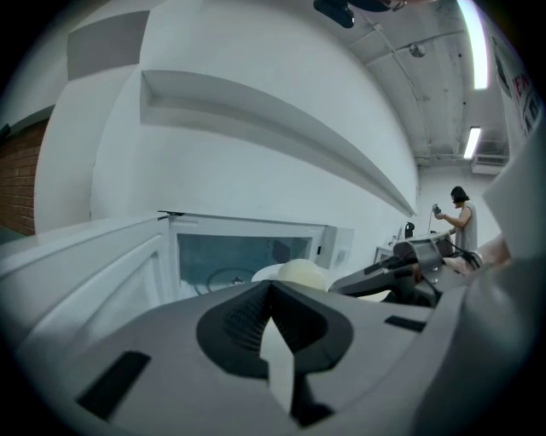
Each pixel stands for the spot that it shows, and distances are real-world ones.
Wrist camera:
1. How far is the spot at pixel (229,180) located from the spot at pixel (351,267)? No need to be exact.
1232 mm
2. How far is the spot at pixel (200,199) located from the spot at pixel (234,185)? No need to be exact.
150 mm
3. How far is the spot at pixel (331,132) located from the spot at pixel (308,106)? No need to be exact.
187 mm
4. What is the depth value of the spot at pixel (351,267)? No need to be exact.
1052 mm
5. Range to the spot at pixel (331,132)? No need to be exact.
566 mm
